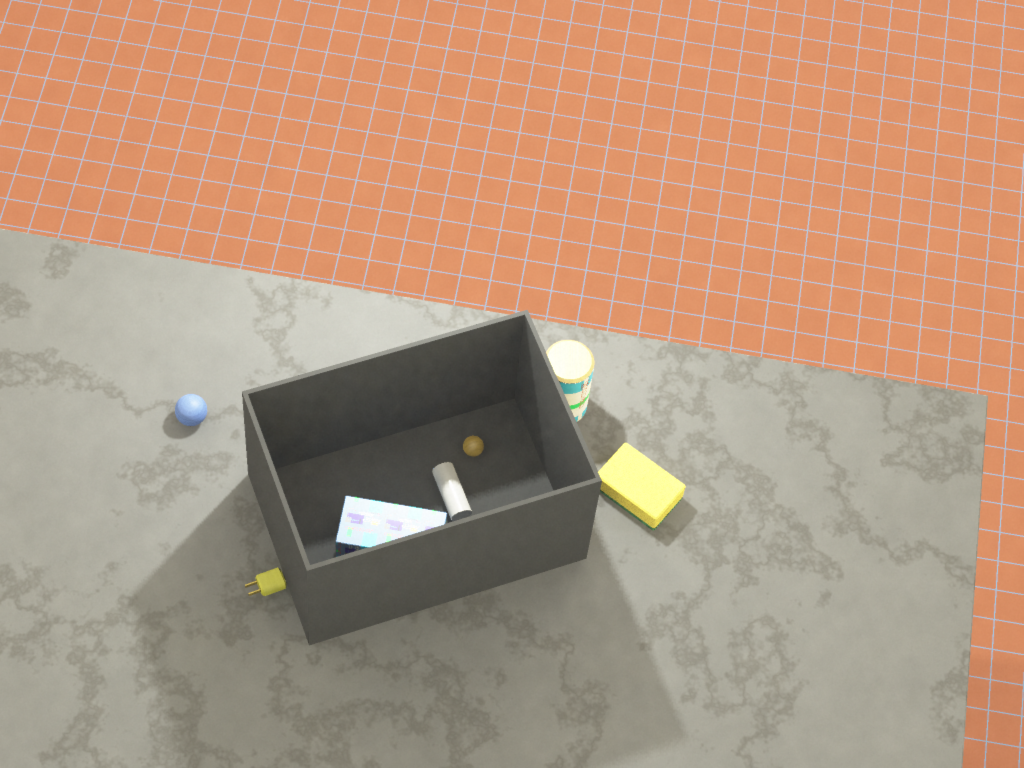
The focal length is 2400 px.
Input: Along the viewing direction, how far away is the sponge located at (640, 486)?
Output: 3.16m
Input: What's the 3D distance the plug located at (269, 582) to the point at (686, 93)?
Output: 1.73m
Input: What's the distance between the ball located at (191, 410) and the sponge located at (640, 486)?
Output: 0.60m
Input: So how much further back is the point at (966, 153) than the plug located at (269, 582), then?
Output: 1.37m
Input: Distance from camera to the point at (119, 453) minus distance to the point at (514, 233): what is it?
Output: -1.12m
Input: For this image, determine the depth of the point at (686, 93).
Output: 4.47m
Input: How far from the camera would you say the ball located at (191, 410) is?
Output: 3.17m
